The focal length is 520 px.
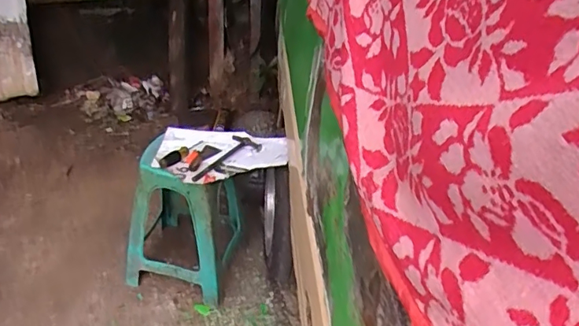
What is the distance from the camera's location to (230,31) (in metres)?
2.54

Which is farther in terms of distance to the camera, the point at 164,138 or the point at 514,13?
the point at 164,138

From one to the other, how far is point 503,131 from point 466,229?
107 mm

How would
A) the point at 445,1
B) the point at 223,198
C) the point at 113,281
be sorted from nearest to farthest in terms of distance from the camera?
the point at 445,1 → the point at 113,281 → the point at 223,198

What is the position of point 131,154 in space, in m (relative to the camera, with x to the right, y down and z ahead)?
(-0.735, -0.038, 2.427)

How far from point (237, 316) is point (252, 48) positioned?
4.248ft

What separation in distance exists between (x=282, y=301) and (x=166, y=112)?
1.27 m

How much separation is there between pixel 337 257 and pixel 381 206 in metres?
0.24

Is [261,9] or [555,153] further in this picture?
[261,9]

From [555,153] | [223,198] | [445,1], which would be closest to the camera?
[555,153]

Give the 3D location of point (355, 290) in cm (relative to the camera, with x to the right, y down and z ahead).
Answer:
(9.3, 18.1, 73.8)

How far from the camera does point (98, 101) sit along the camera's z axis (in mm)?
2476

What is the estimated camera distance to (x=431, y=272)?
18.82 inches

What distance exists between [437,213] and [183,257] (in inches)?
54.28

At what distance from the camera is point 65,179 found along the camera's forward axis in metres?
2.20

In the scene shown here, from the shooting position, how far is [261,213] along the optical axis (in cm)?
192.2

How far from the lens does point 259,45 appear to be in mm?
2392

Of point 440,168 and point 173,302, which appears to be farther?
point 173,302

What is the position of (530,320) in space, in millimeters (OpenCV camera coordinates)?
(162, 105, 350)

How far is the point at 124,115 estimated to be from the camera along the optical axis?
2520 millimetres

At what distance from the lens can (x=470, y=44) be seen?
503 millimetres

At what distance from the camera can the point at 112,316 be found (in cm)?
159.3

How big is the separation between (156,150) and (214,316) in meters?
0.55
